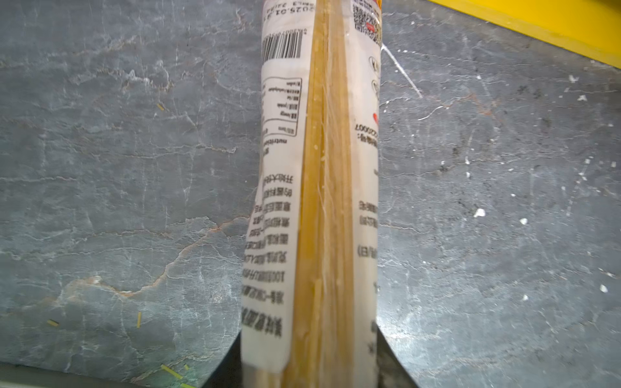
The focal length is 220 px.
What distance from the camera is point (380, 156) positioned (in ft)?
0.715

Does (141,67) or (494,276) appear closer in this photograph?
(141,67)

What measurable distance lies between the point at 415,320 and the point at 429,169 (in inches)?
5.36

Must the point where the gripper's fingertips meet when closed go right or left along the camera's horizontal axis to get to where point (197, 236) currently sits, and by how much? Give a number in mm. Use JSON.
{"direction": "left", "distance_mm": 97}

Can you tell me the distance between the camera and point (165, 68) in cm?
20.1

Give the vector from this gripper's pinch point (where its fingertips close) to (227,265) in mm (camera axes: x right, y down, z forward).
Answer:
(-70, 14, 94)

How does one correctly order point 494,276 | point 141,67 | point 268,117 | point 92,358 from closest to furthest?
point 268,117
point 92,358
point 141,67
point 494,276

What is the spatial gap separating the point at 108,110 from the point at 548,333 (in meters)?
0.464

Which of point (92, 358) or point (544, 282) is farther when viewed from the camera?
point (544, 282)

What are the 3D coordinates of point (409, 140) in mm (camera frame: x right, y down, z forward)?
(103, -43, 224)

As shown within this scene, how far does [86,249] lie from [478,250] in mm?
354

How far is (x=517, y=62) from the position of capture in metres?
0.254

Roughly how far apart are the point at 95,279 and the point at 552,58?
0.518m

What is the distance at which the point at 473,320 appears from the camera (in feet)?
0.691

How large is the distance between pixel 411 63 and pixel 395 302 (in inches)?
9.04

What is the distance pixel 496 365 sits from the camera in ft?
0.684

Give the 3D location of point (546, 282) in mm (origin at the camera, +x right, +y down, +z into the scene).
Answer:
(245, 96, 226)

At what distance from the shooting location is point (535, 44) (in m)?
0.260

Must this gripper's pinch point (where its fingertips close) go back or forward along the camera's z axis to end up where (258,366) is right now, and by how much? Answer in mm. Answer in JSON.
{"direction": "back", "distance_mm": 40}

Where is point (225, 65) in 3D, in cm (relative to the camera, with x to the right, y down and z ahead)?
(-8.1, -10.6, 20.8)

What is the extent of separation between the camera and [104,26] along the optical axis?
0.198 metres

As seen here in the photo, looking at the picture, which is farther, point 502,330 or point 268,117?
point 502,330

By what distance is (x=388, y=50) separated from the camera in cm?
23.3

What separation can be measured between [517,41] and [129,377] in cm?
49.7

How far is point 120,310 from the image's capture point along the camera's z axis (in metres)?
0.174

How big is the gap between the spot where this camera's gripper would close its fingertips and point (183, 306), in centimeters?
14.2

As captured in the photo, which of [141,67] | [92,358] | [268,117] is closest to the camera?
[268,117]
